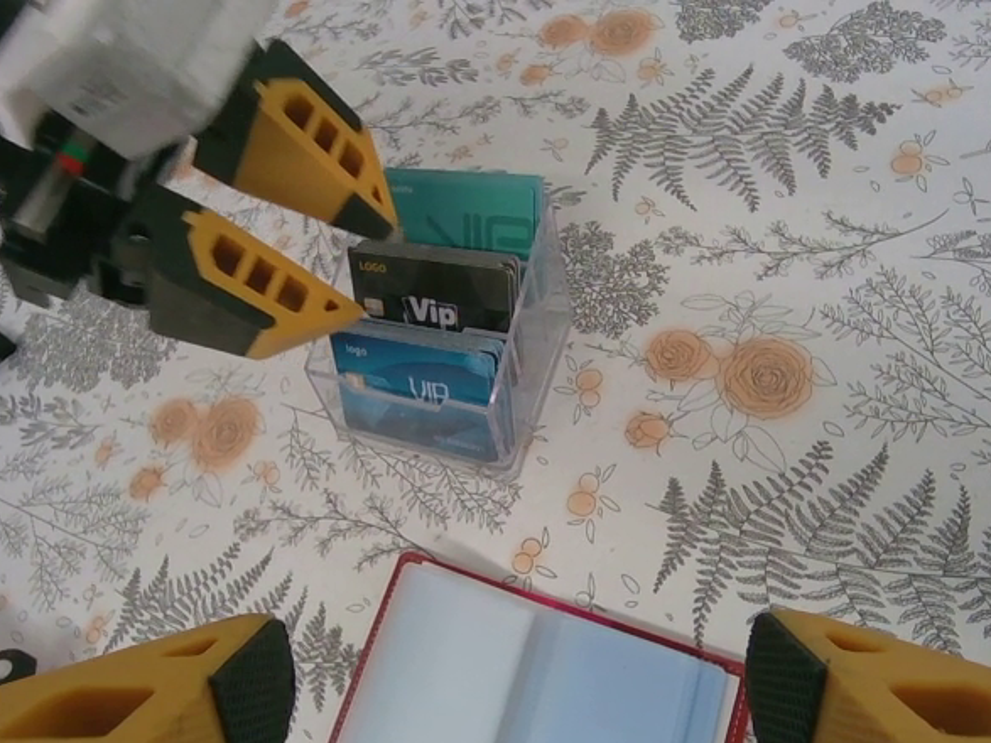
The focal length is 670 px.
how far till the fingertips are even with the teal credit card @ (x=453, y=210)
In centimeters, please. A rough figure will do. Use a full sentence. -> Along the gripper's pointing direction, the teal credit card @ (x=453, y=210) lies ahead of the fingertips by 25 cm.
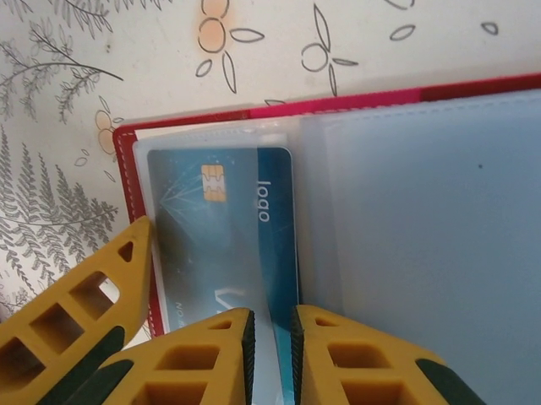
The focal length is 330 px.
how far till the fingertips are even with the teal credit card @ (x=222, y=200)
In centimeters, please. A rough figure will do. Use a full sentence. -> Along the gripper's pointing direction, the teal credit card @ (x=222, y=200) lies ahead of the fingertips by 2 cm.
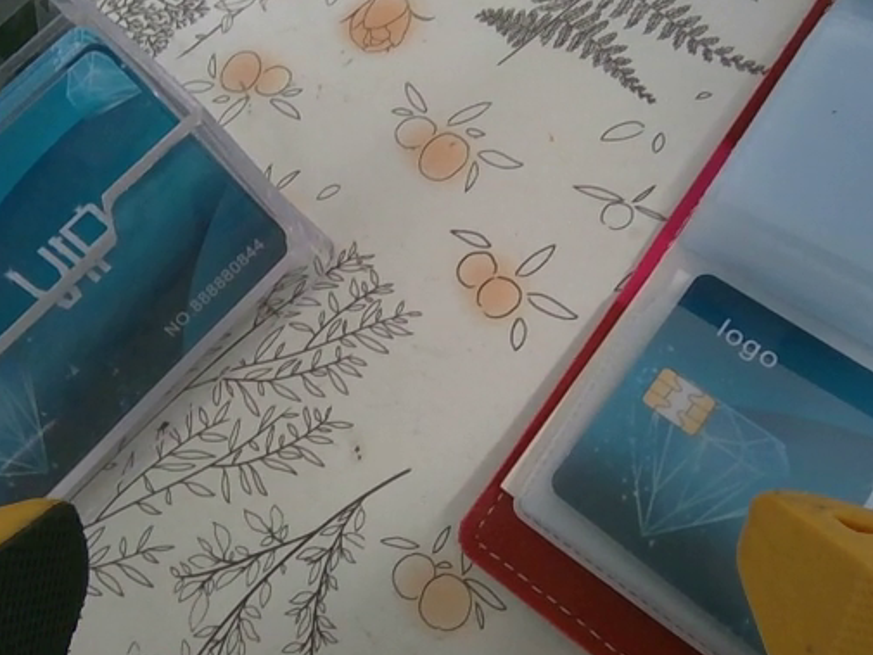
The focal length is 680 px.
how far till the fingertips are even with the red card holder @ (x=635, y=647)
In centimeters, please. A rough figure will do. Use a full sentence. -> Along the gripper's pointing direction, the red card holder @ (x=635, y=647) lies ahead of the fingertips by 1 cm.
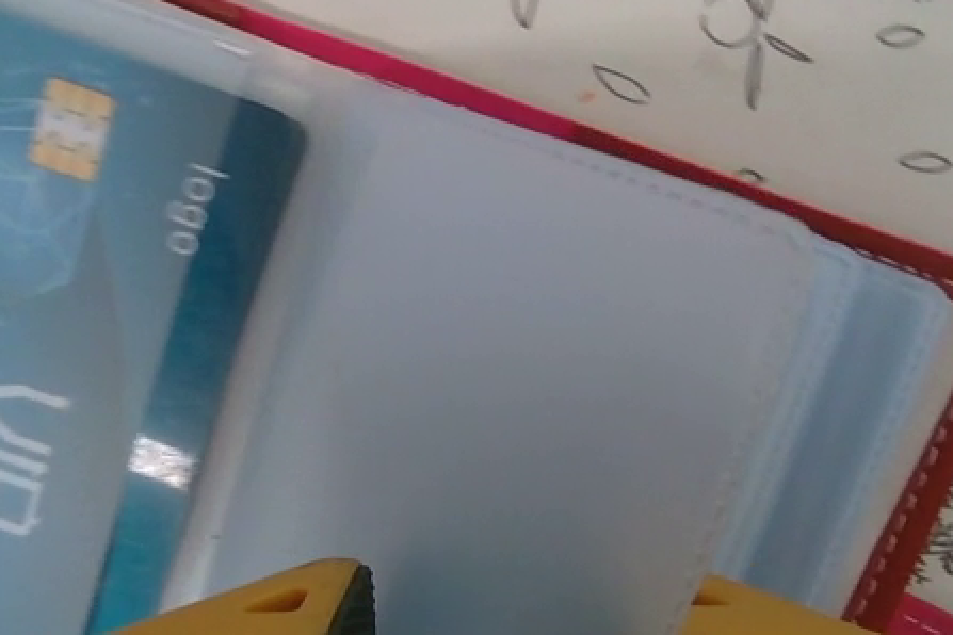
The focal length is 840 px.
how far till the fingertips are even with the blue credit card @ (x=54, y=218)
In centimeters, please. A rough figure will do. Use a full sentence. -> Along the gripper's pointing direction, the blue credit card @ (x=54, y=218) lies ahead of the fingertips by 3 cm.
